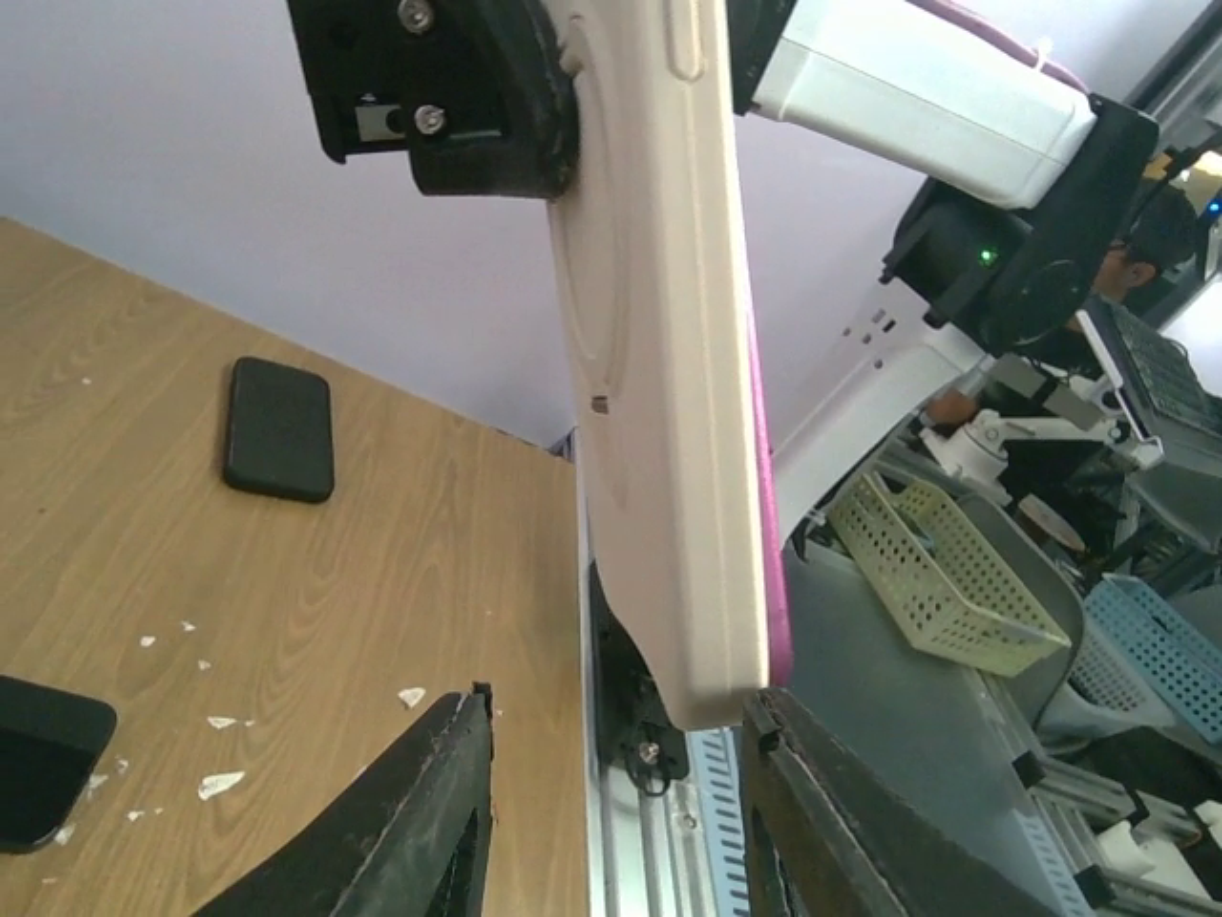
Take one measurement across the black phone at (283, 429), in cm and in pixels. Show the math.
True size ≈ 7.4 cm
Opposite edges: (228, 424), (331, 434)
Size in the image = √((331 - 228)² + (434 - 424)²) = 103 px
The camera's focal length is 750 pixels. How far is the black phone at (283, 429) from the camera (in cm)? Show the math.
Depth = focal length · true size / size in the image = 750 · 7.4 / 103 = 53.9 cm
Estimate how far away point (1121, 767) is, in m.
1.012
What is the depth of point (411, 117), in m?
0.172
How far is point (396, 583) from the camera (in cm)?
52.7
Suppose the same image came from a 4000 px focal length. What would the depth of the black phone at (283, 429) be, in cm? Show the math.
Depth = focal length · true size / size in the image = 4000 · 7.4 / 103 = 287.4 cm
